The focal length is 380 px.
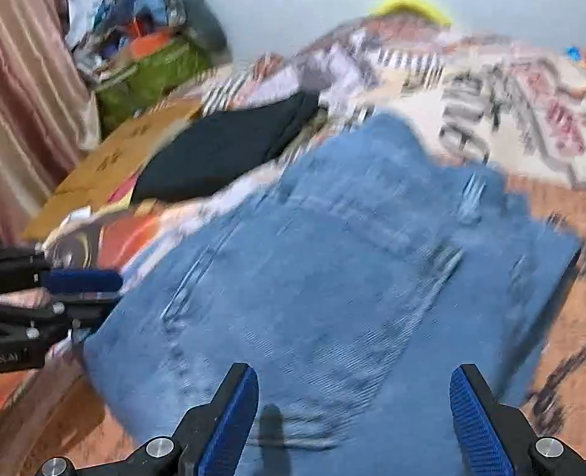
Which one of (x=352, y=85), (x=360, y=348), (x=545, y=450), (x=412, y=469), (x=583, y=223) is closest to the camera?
(x=545, y=450)

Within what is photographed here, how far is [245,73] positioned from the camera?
113.6 centimetres

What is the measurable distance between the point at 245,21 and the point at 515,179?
169.2cm

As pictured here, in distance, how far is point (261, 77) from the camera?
43.47 inches

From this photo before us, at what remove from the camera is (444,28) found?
2.256 feet

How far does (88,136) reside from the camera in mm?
1664

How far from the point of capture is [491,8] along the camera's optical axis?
116.3 cm

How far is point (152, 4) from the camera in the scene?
1.442 m

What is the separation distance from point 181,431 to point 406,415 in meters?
0.089

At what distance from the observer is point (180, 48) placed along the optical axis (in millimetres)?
1639

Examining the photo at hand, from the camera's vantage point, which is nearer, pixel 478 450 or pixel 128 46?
pixel 478 450

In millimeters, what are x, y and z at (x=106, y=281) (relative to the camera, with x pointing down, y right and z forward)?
(25, -125, 232)

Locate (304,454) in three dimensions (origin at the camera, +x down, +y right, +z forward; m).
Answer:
(0.080, 0.002, 0.126)

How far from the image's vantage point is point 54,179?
155.7 cm

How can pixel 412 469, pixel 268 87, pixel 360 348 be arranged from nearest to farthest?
1. pixel 412 469
2. pixel 360 348
3. pixel 268 87

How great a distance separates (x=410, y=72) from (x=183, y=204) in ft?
1.483

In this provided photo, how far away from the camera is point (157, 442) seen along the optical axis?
0.073m

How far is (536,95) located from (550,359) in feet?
1.191

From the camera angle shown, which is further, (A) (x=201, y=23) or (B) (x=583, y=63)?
(A) (x=201, y=23)

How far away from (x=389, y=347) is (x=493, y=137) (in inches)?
12.63

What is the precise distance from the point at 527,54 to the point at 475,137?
31.6cm

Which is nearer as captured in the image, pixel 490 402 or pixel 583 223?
pixel 490 402

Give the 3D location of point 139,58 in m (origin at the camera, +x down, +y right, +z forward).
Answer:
(-0.796, -0.698, 1.467)
